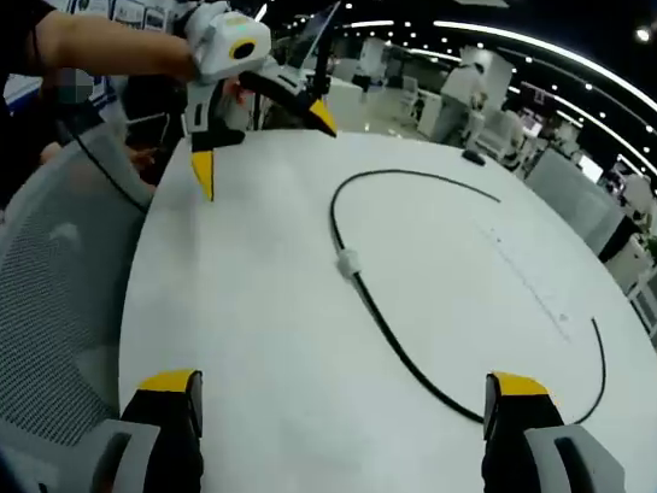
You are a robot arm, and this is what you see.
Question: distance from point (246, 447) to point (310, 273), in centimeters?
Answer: About 21.1 cm.

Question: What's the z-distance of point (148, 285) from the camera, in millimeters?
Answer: About 246 mm.

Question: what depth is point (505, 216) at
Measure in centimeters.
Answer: About 57.8 cm.

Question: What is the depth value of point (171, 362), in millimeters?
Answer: About 190 mm.

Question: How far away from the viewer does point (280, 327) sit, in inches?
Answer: About 9.7 in.

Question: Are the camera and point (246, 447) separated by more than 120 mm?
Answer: Yes.

